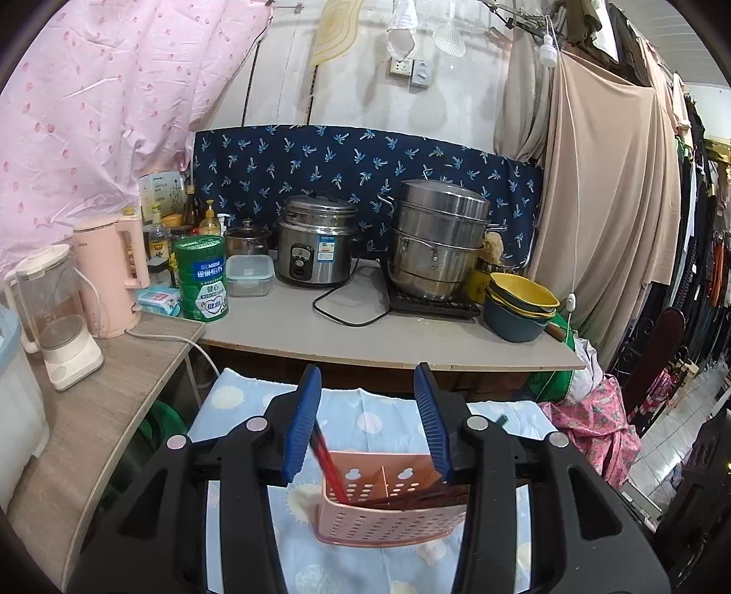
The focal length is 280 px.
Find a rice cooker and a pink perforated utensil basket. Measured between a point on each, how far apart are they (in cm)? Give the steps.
Rice cooker: at (318, 227), depth ≈ 76.4 cm
Pink perforated utensil basket: at (341, 524), depth ≈ 21.1 cm
Difference across the image ≈ 43.3 cm
Depth difference = 76.4 − 21.1 = 55.3 cm
Distance = √(difference across the image² + depth difference²) = √(43.3² + 55.3²) = 70.2 cm
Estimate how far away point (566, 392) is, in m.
0.752
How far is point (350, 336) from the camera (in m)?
0.646
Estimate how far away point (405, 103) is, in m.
0.938
